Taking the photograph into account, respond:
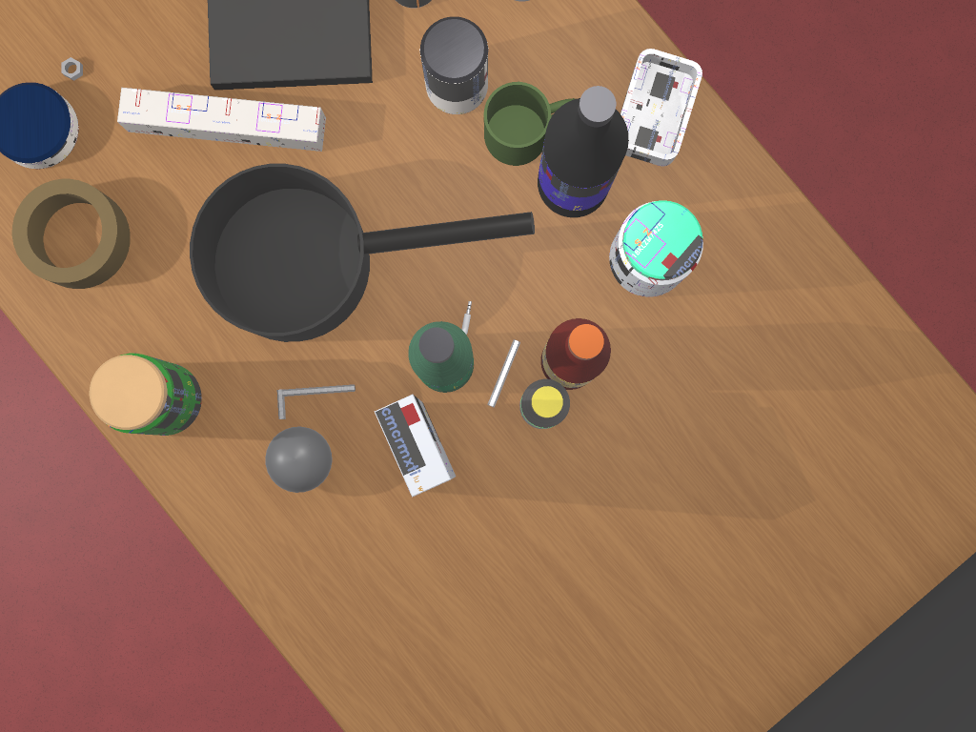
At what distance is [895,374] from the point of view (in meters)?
1.338

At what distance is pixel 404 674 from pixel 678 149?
0.609 meters

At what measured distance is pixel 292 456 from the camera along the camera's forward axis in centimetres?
126.6

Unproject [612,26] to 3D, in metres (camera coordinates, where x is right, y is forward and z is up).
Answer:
(0.132, 1.364, 0.361)

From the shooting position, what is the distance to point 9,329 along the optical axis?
2141 millimetres

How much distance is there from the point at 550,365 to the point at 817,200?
1107 mm

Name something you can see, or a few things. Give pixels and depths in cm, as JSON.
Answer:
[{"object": "bottle", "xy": [441, 356], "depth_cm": 110.8}]

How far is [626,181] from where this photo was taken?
4.437ft

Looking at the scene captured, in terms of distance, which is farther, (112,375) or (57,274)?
(57,274)

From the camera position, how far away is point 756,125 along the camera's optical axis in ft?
7.104

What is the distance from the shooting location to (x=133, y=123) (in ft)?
4.311

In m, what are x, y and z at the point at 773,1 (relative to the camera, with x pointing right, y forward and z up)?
(0.485, 2.180, 0.619)

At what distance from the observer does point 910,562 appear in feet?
4.346

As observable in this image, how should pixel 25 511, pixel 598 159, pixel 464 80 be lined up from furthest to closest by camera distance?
pixel 25 511, pixel 464 80, pixel 598 159

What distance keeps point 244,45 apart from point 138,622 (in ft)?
3.689

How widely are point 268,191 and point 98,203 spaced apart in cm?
17.1

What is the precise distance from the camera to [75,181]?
4.278ft

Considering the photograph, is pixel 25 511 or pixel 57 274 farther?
pixel 25 511
